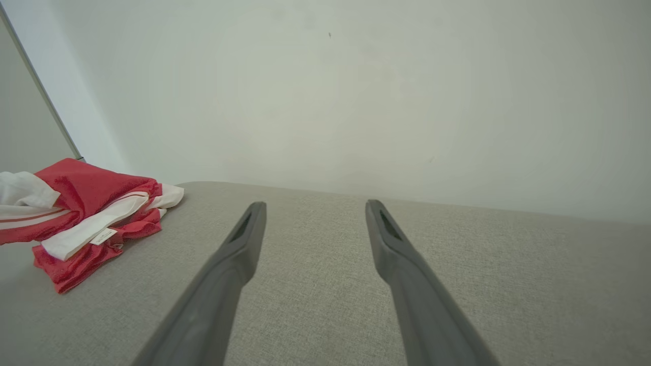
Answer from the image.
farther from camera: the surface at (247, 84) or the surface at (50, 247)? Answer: The surface at (247, 84)
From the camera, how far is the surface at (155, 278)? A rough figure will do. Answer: ~27cm
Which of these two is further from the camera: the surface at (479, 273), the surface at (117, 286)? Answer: The surface at (117, 286)
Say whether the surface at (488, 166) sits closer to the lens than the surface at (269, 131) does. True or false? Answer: True
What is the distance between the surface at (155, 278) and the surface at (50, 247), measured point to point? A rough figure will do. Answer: ~16cm
